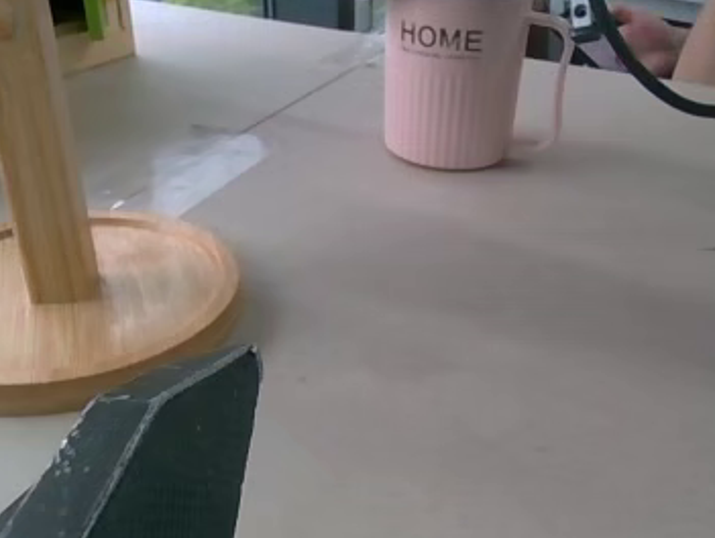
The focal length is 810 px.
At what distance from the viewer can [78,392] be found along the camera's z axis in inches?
11.37

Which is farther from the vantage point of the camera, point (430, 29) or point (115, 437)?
point (430, 29)

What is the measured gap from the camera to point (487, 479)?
0.252 meters

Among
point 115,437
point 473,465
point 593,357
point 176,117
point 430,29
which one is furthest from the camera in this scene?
point 176,117

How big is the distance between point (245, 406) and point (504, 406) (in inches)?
7.89

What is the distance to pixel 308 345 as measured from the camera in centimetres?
31.9

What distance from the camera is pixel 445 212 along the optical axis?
427 mm

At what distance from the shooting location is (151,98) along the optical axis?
580mm

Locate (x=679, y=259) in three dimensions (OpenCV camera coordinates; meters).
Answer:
(0.159, -0.005, 0.383)

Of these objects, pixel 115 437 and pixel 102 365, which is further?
pixel 102 365

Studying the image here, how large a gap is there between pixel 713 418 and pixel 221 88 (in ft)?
1.430

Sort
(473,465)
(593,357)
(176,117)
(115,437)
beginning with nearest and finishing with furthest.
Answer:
(115,437)
(473,465)
(593,357)
(176,117)

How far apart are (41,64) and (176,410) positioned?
255mm

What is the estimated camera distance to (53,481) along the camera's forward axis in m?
0.069

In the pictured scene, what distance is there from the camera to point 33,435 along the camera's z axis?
0.913 feet

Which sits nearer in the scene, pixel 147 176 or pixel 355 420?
pixel 355 420

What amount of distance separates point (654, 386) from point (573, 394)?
0.034m

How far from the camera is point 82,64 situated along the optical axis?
2.058 ft

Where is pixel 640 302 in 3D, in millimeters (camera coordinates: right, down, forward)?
(126, 15, 346)

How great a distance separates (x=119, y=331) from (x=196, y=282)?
0.133 ft

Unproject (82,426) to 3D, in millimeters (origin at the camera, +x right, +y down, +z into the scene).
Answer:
(-25, 15, 76)

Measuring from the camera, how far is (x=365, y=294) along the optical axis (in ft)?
1.153

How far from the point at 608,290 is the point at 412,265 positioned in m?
0.090
